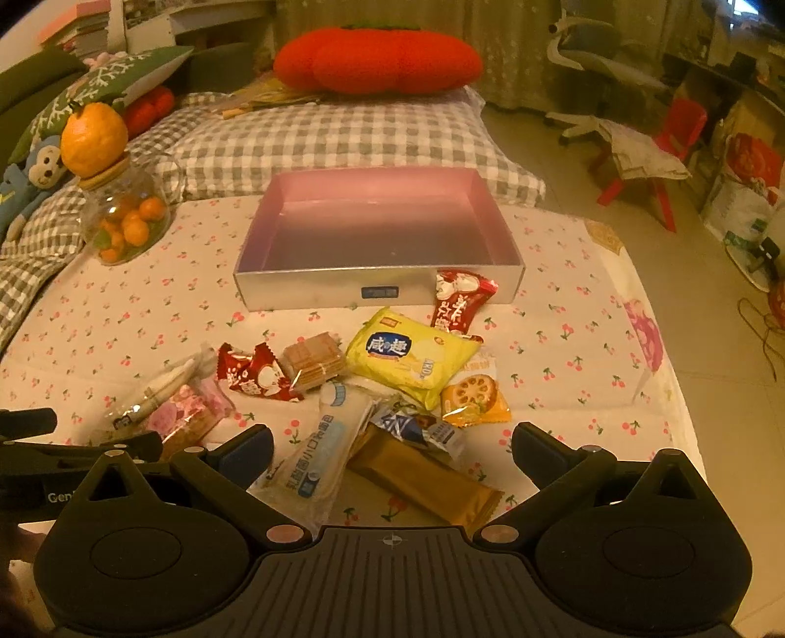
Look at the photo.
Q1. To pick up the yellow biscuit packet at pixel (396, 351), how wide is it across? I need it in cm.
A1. A grasp on the yellow biscuit packet at pixel (396, 351) requires a jaw opening of about 5.4 cm.

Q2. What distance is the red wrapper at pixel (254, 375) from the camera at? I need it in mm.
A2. In camera coordinates, the red wrapper at pixel (254, 375) has a depth of 247 mm.

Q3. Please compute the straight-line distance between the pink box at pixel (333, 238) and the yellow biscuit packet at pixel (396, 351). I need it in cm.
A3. Straight-line distance, the pink box at pixel (333, 238) to the yellow biscuit packet at pixel (396, 351): 18.7 cm.

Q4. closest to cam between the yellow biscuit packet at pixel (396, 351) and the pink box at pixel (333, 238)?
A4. In the comparison between the yellow biscuit packet at pixel (396, 351) and the pink box at pixel (333, 238), the closer to the camera is the yellow biscuit packet.

